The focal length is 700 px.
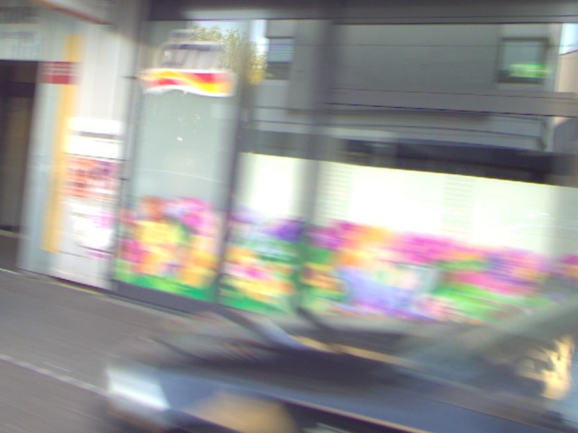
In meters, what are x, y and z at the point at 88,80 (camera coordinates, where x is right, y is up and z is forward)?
(-2.22, 1.45, 7.49)

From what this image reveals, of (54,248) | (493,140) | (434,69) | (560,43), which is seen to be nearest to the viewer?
(560,43)

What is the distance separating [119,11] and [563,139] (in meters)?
5.43

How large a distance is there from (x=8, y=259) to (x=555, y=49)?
22.4 feet

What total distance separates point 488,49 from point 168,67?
3.19 meters

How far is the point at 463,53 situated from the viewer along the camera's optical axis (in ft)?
24.0

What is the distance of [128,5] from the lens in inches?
288

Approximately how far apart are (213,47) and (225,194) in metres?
1.42

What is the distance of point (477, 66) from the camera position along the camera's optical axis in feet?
26.6

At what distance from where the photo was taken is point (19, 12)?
789cm

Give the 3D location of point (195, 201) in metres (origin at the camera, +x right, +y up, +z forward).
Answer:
(-0.95, 0.14, 6.97)

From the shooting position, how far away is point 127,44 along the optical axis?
7.32 m

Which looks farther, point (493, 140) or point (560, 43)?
point (493, 140)

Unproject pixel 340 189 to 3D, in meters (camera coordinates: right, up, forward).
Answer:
(0.45, 0.24, 6.45)

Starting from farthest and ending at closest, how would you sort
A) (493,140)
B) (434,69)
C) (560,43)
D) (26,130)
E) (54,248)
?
(493,140)
(26,130)
(434,69)
(54,248)
(560,43)

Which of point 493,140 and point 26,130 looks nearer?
point 26,130

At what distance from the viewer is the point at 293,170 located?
6.61 metres

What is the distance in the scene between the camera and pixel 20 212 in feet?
35.5

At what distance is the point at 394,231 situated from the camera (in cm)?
623

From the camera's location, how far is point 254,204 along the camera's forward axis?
22.3ft

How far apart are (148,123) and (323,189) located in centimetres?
203

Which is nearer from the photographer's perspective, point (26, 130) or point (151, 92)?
point (151, 92)

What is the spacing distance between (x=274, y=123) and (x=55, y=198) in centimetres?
261
